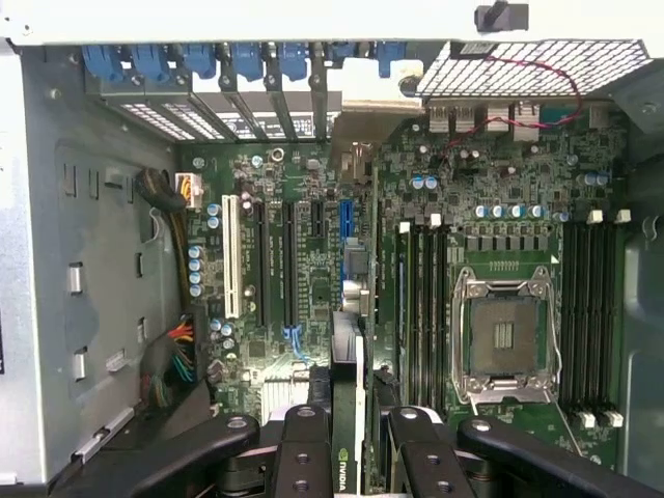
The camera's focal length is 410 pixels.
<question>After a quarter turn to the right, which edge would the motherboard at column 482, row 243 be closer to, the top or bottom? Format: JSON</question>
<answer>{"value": "bottom"}</answer>
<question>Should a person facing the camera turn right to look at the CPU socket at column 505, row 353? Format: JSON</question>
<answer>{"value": "no"}</answer>
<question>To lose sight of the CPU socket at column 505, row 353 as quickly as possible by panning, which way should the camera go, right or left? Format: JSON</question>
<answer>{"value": "left"}</answer>
